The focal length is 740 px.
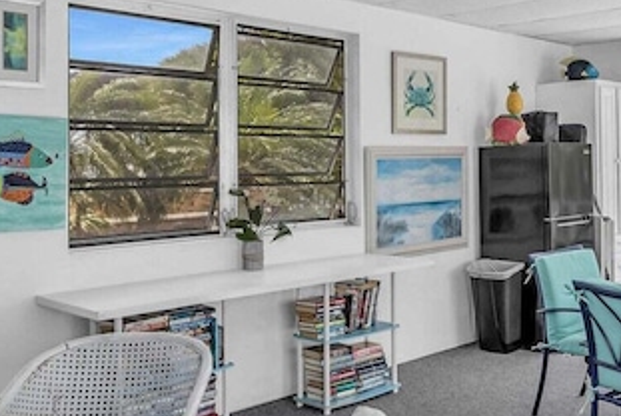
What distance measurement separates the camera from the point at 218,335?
13.0 ft

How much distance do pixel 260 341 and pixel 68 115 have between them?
5.51ft

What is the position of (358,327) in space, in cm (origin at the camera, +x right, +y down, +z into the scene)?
(31, 72, 463)

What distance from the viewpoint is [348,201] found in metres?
5.06

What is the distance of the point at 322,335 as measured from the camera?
4367mm

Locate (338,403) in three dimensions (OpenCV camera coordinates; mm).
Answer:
(179, 1130, 4458)

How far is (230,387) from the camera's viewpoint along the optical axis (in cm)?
448

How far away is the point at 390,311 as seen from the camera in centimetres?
512

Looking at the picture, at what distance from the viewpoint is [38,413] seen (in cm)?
260

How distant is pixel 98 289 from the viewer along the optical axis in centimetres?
393

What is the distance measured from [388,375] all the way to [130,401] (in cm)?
236

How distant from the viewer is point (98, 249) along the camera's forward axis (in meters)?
3.99

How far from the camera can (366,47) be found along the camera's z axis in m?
5.03

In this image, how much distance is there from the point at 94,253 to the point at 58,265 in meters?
0.18

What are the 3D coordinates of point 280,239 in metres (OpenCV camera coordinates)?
(-0.17, 0.18, 4.65)

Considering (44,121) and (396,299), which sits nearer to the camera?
(44,121)

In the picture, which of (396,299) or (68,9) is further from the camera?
(396,299)

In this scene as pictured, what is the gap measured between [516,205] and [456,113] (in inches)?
33.4

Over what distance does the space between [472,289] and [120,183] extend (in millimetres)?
2827

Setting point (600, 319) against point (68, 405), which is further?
point (600, 319)

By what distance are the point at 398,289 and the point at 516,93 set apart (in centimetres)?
182

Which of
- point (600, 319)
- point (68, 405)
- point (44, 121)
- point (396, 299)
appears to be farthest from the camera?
point (396, 299)

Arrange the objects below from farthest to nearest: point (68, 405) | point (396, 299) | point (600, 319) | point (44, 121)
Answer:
1. point (396, 299)
2. point (44, 121)
3. point (600, 319)
4. point (68, 405)
